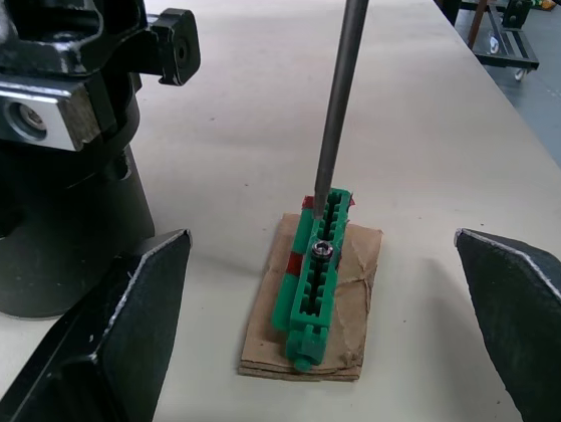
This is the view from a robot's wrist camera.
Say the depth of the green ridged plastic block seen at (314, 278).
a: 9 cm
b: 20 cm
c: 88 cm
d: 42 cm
a
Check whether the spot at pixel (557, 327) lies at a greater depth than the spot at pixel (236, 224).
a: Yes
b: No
b
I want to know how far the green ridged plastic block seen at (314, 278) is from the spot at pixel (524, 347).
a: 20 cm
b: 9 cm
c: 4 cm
c
